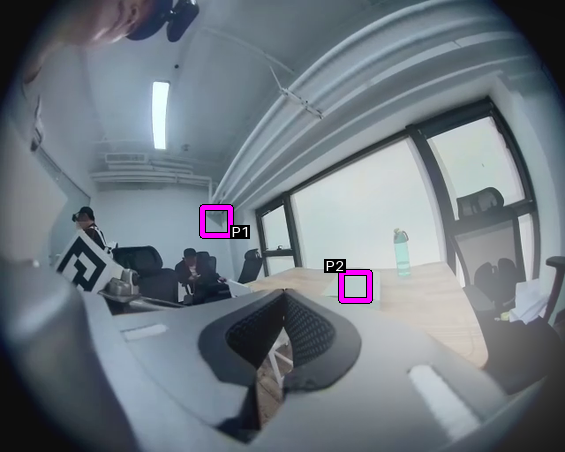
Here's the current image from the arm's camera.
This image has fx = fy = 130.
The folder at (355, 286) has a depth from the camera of 0.52 m.
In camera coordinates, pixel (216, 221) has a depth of 3.00 m.
